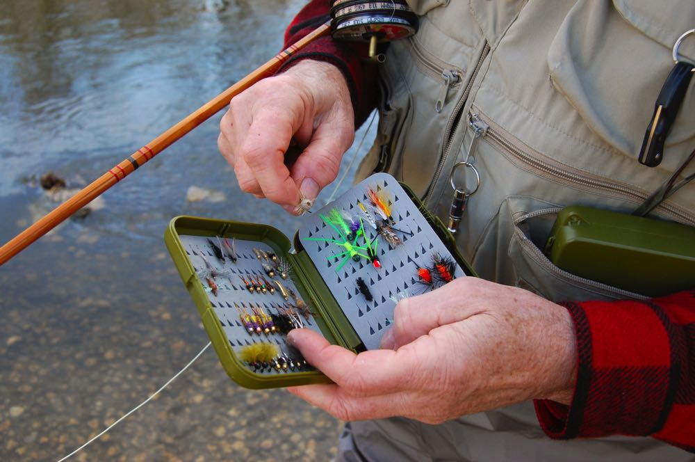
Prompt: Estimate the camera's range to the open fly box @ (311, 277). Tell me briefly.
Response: The z-distance from the camera to the open fly box @ (311, 277) is 0.61 m.

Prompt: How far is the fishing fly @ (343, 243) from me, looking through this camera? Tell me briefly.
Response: Looking through the camera, the fishing fly @ (343, 243) is about 0.61 m away.

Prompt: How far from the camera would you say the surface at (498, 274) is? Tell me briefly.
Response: From the viewpoint of this photo, the surface at (498, 274) is 0.61 m away.

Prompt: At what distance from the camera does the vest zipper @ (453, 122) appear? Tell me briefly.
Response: The z-distance from the camera to the vest zipper @ (453, 122) is 0.61 m.

